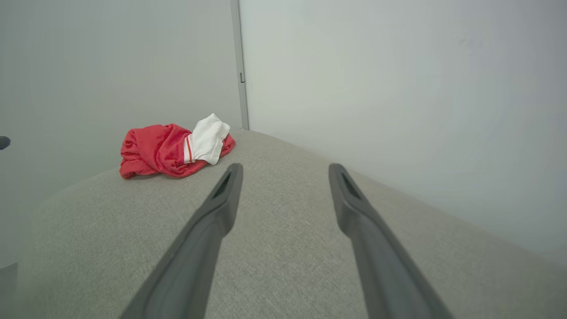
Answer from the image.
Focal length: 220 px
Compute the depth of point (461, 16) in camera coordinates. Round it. About 37 centimetres.
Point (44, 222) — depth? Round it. About 32 centimetres.
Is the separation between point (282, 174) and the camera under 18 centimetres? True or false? False.
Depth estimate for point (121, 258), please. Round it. About 26 centimetres.
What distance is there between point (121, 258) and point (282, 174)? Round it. About 27 centimetres.
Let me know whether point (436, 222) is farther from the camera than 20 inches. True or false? False.
